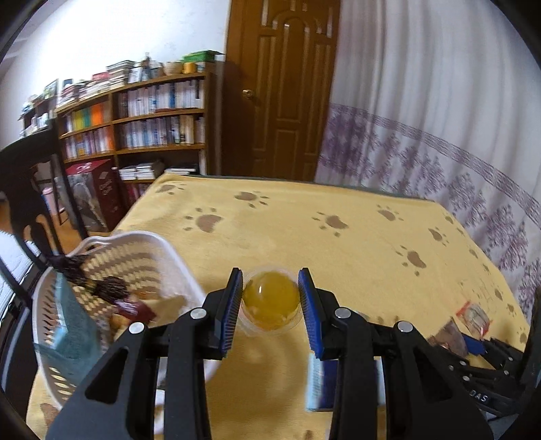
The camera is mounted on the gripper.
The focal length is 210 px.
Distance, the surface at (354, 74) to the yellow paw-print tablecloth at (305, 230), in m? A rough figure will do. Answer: approximately 1.19 meters
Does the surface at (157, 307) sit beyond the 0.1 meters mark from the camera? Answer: yes
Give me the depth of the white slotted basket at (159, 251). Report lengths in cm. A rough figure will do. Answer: approximately 19 centimeters
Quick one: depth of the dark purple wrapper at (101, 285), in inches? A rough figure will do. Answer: approximately 6 inches
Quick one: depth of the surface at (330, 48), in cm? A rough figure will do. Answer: approximately 114 centimeters
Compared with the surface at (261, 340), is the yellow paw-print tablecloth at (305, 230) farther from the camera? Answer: yes
